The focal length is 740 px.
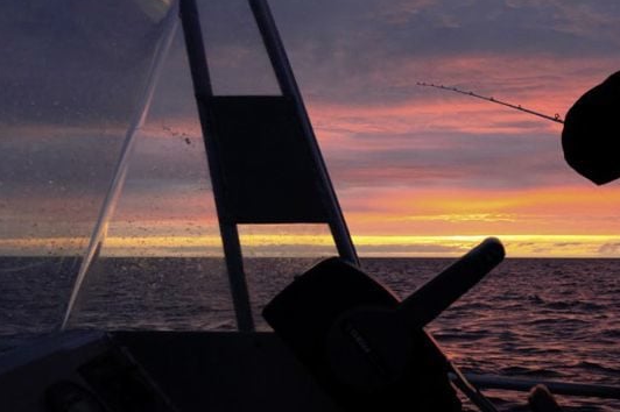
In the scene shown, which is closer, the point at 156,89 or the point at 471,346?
the point at 156,89

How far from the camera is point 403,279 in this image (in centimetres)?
5497

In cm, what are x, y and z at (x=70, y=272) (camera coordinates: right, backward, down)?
(-65, -222, 20)

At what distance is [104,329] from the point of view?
214cm

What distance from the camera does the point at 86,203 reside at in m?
2.28

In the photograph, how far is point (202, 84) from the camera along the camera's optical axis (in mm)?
2617

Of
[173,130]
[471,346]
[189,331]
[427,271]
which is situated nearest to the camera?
[189,331]

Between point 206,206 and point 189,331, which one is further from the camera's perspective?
point 206,206

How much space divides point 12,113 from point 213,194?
37.5 inches

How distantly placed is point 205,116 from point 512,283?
5865 cm

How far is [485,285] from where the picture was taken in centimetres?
4869

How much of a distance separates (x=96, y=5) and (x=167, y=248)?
762 mm

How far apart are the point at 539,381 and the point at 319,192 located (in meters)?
1.04

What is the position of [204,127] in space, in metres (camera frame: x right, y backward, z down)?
(-0.33, -2.61, -0.25)

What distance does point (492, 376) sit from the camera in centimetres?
257

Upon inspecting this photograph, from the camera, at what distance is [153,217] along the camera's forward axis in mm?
2446

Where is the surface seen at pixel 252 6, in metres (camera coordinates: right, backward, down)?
(-0.18, -2.69, -0.68)

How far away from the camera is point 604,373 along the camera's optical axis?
11982 millimetres

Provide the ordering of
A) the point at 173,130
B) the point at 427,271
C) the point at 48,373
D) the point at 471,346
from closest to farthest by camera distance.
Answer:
the point at 48,373 → the point at 173,130 → the point at 471,346 → the point at 427,271

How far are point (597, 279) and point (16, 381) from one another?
72.9 meters

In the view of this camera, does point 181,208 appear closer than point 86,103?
No

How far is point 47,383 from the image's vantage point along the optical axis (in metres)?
1.70

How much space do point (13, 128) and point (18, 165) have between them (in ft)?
0.34
